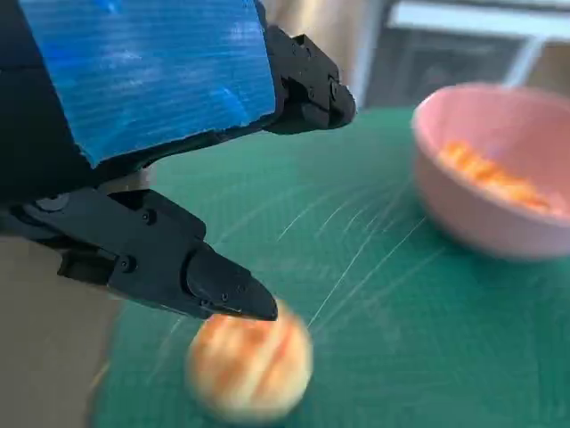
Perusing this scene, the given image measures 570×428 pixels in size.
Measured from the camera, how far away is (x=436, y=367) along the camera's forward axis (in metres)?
0.252

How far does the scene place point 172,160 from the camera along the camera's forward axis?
0.399 m

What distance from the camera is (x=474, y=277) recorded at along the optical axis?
0.309m

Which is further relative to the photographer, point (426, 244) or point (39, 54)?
point (426, 244)

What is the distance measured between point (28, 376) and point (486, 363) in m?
0.324

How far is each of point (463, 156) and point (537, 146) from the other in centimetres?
9.7

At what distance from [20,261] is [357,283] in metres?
0.289

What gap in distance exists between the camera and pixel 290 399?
205 mm

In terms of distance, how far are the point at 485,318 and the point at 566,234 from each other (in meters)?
0.089

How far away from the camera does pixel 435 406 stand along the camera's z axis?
0.771 ft

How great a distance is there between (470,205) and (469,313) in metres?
0.096

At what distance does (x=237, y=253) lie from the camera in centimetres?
31.4

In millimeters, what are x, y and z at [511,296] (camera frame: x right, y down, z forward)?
(196, 69, 297)

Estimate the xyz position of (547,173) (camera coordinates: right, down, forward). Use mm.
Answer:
(258, -42, 338)

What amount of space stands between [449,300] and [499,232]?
0.074 m

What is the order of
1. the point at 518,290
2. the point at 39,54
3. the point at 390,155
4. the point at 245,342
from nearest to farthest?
the point at 39,54
the point at 245,342
the point at 518,290
the point at 390,155

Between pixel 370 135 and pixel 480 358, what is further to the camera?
pixel 370 135

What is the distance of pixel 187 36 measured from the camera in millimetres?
61

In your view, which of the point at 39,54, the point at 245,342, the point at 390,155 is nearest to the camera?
the point at 39,54

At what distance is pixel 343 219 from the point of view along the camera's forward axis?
0.349 m

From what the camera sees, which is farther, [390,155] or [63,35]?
[390,155]

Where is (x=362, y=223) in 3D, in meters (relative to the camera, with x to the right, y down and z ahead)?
(0.079, 0.007, 0.348)

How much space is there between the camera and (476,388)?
0.801 ft
